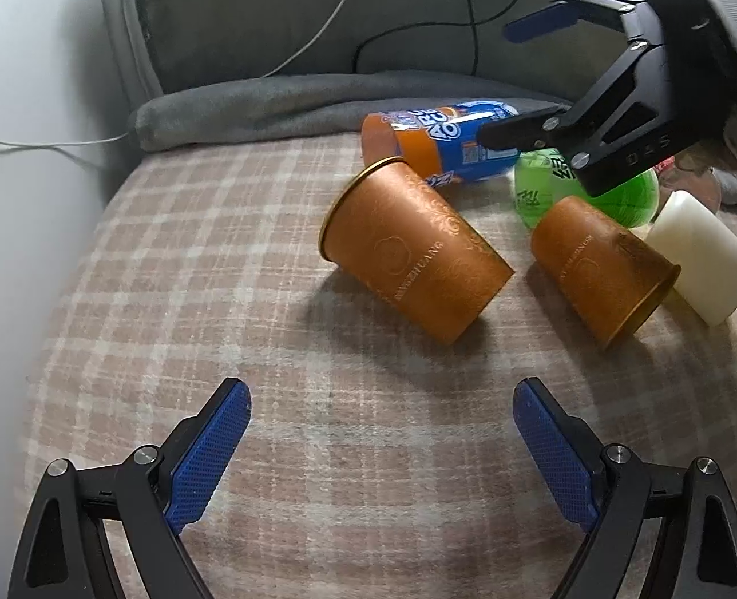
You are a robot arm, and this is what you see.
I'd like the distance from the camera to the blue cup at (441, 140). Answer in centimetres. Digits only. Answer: 20.9
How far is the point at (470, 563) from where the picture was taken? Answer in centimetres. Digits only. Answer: 12.1
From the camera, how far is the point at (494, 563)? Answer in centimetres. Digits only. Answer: 12.0
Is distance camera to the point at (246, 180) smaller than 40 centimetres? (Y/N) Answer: Y
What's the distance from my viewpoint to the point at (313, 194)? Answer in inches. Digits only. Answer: 10.0
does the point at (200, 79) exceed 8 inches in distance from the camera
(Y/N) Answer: Y
